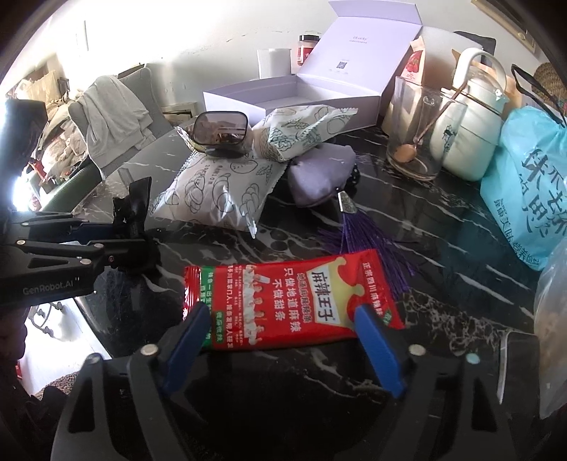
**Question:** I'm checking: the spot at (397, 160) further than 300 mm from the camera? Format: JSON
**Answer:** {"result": false}

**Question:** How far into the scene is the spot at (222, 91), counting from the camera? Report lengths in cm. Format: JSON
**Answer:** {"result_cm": 33.1}

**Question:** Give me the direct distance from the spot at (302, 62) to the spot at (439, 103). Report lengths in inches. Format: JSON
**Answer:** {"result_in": 21.1}

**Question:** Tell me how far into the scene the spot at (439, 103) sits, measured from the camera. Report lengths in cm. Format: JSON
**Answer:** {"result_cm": 13.3}

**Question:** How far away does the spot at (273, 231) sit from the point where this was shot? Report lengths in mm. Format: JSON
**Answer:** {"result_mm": 173}

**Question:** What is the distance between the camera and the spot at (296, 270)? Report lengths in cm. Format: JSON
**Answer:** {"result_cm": 13.6}

